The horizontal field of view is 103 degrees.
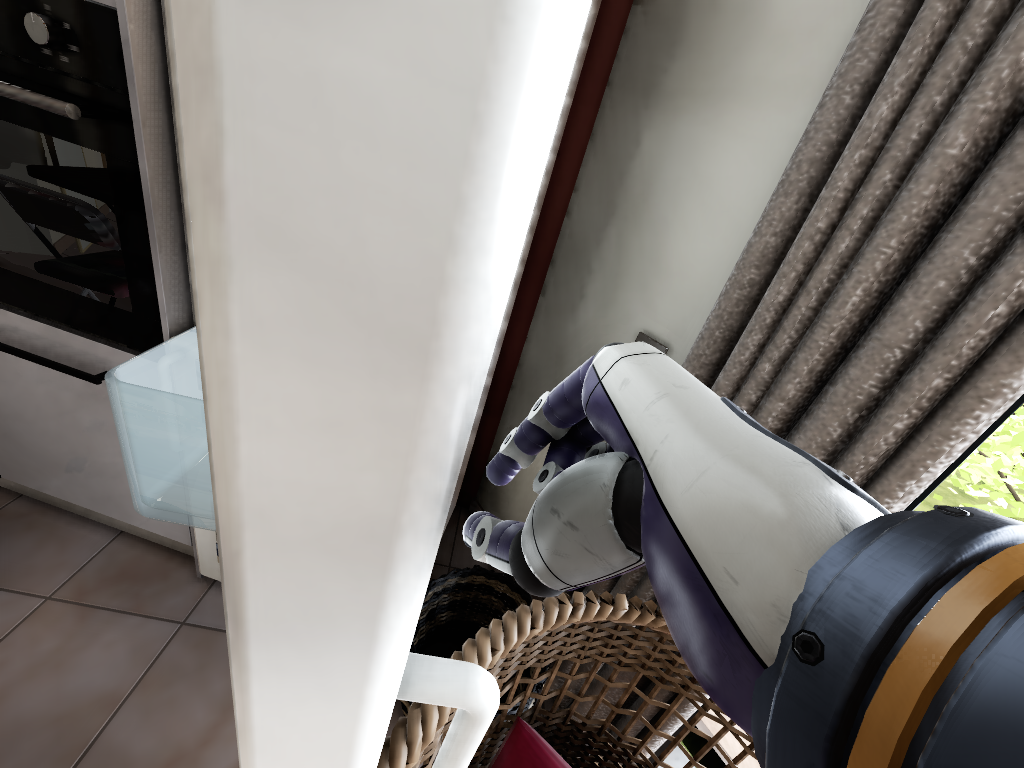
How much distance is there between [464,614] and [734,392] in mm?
1027

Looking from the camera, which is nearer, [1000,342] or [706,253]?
[1000,342]

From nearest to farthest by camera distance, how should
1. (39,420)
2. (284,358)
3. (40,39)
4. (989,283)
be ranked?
(284,358), (989,283), (40,39), (39,420)

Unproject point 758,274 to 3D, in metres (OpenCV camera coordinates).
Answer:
(0.396, -0.176, 0.653)

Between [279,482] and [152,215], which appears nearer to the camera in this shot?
[279,482]

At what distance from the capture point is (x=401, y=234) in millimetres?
63

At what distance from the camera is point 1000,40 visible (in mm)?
439

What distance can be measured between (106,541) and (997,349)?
197.2 cm

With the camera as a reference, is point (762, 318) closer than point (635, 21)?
Yes

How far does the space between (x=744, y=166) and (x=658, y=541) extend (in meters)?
0.914

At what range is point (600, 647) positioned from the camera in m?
0.552

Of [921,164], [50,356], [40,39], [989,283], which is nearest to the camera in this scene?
[989,283]

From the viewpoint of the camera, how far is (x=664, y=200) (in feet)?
2.963

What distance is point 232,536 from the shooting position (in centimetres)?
9.9

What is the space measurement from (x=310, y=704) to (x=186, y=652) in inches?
51.67

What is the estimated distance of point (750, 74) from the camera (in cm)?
74.8

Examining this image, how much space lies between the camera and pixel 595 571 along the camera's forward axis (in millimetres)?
102

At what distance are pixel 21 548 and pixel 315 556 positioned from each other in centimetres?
172.5

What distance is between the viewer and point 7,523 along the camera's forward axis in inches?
46.35

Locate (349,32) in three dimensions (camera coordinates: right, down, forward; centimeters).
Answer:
(-2.1, -4.5, 5.2)

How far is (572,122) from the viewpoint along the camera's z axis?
105.3 cm

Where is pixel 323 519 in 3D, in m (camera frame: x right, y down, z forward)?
(-0.043, 0.031, 0.093)

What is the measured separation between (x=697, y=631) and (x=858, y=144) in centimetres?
71.5
